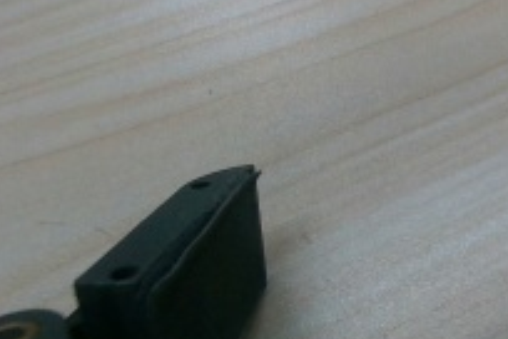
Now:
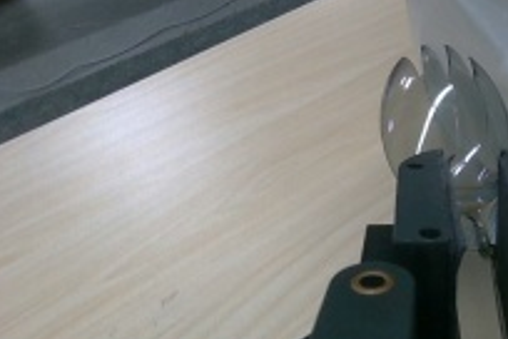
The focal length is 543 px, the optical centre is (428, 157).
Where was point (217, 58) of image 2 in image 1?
out of view
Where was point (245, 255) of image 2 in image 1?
out of view
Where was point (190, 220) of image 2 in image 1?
out of view
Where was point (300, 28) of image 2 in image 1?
out of view
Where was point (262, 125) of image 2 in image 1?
out of view
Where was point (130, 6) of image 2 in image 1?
out of view
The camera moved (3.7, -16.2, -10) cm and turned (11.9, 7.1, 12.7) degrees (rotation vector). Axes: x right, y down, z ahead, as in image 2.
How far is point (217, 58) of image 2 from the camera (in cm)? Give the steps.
In image 1: out of view, so can't triangulate
Depth ≈ 45.0 cm
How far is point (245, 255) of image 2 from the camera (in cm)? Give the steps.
In image 1: out of view, so can't triangulate
Depth ≈ 32.5 cm
